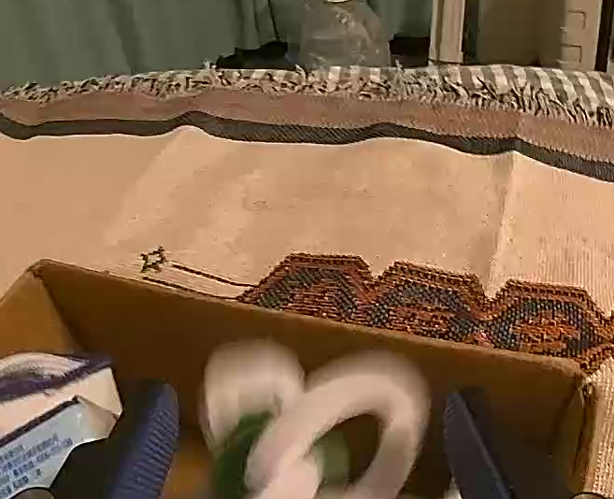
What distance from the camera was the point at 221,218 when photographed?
1.223 ft

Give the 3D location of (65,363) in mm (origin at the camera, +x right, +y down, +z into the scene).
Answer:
(-84, 40, 186)

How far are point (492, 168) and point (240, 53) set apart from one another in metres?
1.904

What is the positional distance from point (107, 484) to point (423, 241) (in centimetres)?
27.0

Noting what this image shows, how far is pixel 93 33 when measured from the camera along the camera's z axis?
134.0cm

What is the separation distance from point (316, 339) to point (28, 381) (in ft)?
0.316

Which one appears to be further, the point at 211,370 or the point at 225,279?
the point at 225,279

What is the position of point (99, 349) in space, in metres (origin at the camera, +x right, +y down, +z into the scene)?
(-0.092, 0.045, 0.242)

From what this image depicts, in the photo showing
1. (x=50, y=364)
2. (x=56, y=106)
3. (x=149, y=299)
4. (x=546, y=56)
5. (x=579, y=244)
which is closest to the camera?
(x=50, y=364)

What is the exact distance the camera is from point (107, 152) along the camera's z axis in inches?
17.27

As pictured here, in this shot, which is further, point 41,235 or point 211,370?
point 41,235

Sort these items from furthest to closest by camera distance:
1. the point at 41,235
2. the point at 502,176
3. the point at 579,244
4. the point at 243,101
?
the point at 243,101, the point at 41,235, the point at 502,176, the point at 579,244

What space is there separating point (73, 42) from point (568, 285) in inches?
52.39

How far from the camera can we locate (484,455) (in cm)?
9.2

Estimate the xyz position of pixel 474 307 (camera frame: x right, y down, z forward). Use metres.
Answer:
(0.087, 0.031, 0.292)

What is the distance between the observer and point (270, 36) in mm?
2137

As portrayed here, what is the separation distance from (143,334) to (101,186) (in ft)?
0.744

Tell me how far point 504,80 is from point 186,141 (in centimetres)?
25.3

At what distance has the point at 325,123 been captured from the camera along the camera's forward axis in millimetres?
425

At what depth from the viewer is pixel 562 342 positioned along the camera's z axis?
262 mm

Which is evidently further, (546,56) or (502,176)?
(546,56)

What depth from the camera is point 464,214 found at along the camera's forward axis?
33.5cm

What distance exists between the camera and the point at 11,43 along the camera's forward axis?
109.2cm
